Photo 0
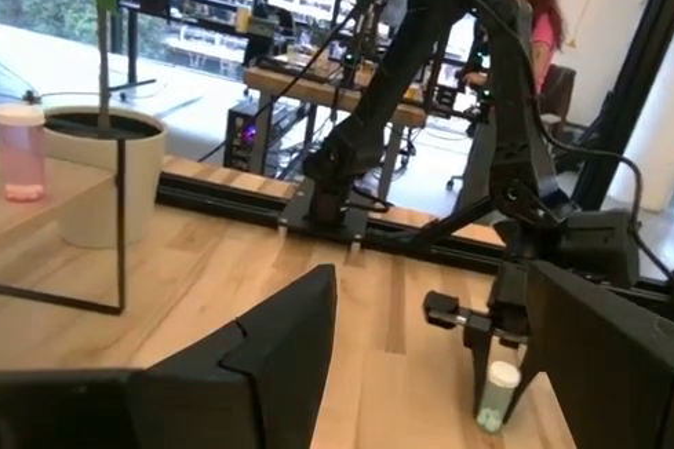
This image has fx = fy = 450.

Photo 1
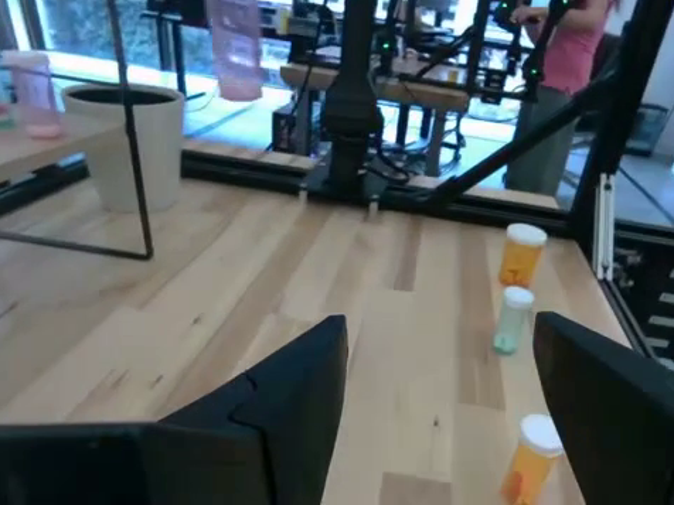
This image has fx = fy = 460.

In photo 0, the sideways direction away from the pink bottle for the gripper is right.
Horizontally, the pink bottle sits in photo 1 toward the left.
